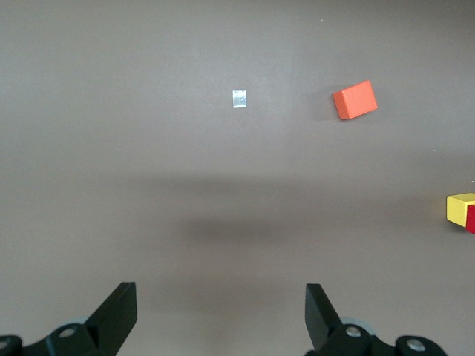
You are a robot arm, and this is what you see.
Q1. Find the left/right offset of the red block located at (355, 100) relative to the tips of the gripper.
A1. It's 201 mm right.

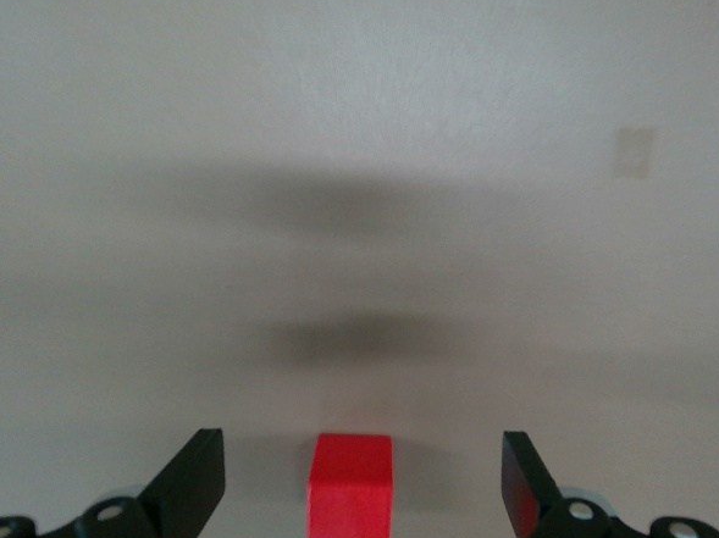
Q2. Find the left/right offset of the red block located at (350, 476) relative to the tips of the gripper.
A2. It's 15 mm left.

